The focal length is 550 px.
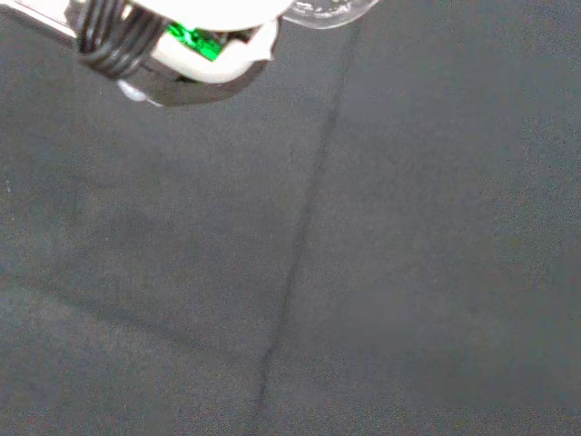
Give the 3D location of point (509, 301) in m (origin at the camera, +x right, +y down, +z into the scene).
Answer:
(0.139, 0.053, 0.358)

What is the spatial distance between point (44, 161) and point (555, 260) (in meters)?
0.327

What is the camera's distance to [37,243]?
0.278 metres

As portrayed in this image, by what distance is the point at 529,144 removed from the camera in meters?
0.416

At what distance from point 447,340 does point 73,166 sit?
0.767ft

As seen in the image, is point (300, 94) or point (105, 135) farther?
point (300, 94)

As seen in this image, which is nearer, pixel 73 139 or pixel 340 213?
pixel 73 139

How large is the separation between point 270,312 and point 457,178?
16.7 cm

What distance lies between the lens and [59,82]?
1.026 ft

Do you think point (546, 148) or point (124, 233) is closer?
point (124, 233)

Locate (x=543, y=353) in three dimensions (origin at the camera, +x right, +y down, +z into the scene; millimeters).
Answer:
(157, 85, 351)

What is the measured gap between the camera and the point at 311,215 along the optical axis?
33.4cm

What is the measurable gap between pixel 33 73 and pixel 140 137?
6.7cm

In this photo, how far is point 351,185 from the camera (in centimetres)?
35.1

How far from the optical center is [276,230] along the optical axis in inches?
12.69

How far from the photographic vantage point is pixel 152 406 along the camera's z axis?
0.267 metres

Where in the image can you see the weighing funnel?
(327, 12)

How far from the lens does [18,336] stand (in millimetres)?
260
